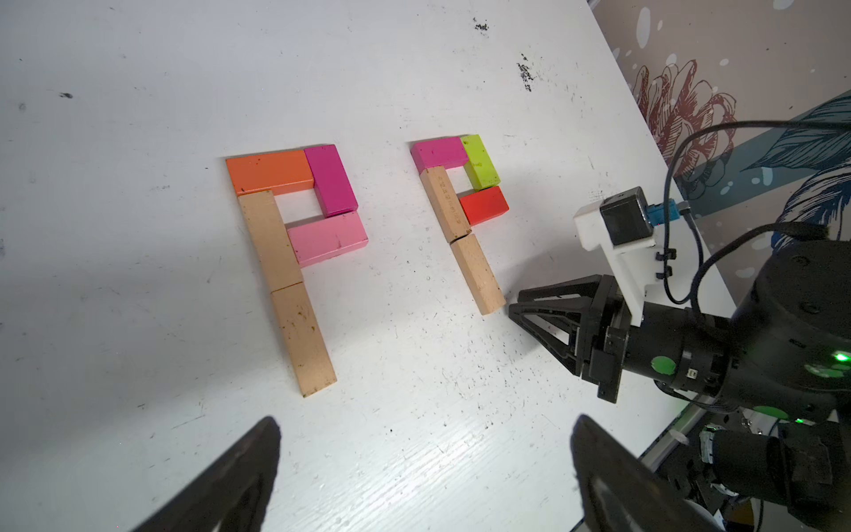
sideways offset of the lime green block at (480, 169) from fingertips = 6.5 cm right
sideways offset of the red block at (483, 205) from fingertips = 6.5 cm right
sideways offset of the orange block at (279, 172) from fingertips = 11.8 cm left
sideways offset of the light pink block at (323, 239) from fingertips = 8.2 cm left
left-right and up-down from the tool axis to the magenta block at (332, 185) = 7.9 cm left and 2.5 cm up
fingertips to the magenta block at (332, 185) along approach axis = 19.8 cm
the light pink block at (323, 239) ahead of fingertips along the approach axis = 16.4 cm
